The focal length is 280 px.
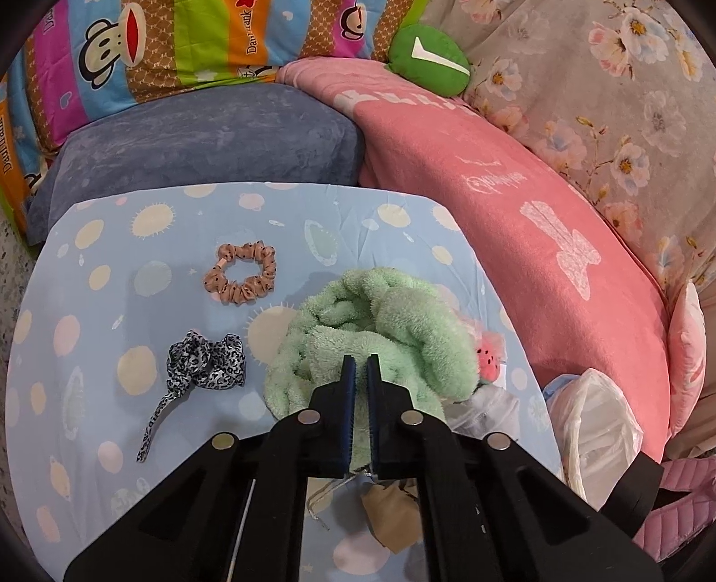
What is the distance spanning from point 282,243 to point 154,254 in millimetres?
157

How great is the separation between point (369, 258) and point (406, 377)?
0.220 meters

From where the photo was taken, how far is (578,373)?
0.375 metres

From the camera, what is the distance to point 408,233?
0.384 metres

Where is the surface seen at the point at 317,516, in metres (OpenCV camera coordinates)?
(-0.033, 0.181, 0.169)

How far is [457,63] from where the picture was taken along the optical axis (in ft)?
2.634

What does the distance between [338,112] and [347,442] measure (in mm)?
734

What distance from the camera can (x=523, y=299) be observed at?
42.9 centimetres

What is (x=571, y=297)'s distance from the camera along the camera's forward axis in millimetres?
370

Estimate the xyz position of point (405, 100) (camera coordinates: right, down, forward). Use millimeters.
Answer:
(133, -534, 647)

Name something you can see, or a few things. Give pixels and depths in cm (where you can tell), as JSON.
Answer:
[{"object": "pink blanket", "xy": [519, 212], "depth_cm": 44.4}, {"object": "blue cushion", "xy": [200, 148], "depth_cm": 40.0}, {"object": "fluffy green towel", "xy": [382, 322]}, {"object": "leopard-print scrunchie", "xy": [200, 366], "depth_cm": 19.1}, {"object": "striped monkey-print quilt", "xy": [132, 41]}, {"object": "blue dotted tablecloth", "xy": [132, 290], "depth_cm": 22.6}]

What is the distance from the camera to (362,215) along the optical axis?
1.243 feet

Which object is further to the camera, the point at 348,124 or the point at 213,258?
the point at 348,124

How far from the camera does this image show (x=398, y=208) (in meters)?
0.415

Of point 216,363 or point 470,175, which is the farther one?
point 470,175

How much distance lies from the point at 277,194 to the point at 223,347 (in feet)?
0.762

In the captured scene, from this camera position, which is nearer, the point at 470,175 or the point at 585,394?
the point at 585,394

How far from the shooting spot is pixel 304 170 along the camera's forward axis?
0.582 m
